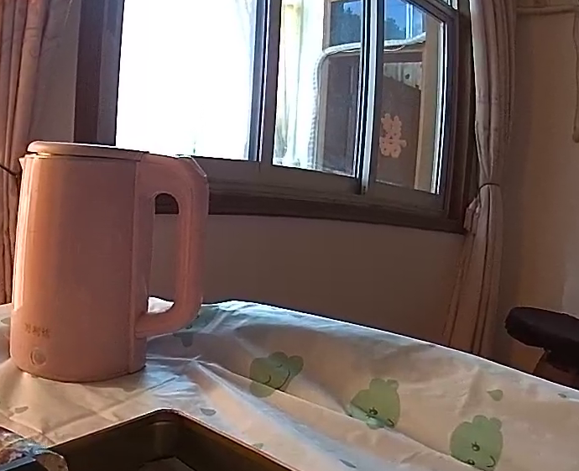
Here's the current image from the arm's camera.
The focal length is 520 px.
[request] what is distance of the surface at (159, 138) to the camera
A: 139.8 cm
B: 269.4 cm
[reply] A
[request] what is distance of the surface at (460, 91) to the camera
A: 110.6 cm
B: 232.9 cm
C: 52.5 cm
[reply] B
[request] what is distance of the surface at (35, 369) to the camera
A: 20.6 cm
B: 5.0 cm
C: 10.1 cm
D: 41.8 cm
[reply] D
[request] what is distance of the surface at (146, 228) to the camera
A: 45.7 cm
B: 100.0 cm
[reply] A
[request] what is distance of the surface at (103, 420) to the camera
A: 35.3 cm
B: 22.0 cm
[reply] A
